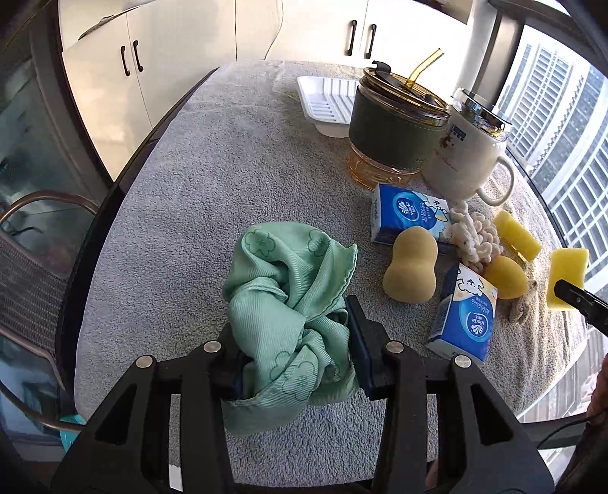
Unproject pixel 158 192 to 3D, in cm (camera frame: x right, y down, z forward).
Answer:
(-15.3, -5.4, 21.3)

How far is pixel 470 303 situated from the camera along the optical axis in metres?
0.140

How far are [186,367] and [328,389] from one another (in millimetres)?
63

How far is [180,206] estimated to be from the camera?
0.201 metres

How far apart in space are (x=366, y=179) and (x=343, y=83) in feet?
0.860

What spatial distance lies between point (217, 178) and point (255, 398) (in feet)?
0.697

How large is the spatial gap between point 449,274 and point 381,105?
0.490ft

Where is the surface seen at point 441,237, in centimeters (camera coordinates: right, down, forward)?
(11.7, -0.5, 17.1)

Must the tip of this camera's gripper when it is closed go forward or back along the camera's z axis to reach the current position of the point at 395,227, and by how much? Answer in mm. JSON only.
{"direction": "forward", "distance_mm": 44}

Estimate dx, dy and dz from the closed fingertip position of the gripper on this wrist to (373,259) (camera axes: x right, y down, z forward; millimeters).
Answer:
(59, -21, 55)

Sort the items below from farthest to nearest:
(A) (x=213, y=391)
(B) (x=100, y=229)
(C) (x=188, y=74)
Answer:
(C) (x=188, y=74) → (B) (x=100, y=229) → (A) (x=213, y=391)

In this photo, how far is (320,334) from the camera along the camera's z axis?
0.091 meters

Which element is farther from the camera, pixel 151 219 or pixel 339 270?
pixel 151 219

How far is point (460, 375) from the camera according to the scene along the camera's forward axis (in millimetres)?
55

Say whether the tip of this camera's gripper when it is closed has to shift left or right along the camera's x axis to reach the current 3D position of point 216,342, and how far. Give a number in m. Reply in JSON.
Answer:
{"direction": "left", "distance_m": 0.033}

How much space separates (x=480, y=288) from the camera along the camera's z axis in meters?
0.147

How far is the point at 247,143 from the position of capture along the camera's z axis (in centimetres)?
25.9

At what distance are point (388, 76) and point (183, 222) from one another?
0.233 meters

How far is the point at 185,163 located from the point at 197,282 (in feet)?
0.493

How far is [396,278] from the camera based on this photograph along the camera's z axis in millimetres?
148

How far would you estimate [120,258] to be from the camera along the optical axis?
168 millimetres

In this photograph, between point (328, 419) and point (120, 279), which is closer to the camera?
point (328, 419)

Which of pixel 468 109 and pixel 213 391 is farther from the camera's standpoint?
pixel 468 109

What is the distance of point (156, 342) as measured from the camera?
0.445 ft

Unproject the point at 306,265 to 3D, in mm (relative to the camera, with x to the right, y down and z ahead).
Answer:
(2, 9, 97)

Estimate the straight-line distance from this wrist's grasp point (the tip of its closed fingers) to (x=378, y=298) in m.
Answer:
0.069

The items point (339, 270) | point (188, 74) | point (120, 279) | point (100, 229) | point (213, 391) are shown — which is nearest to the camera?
point (213, 391)
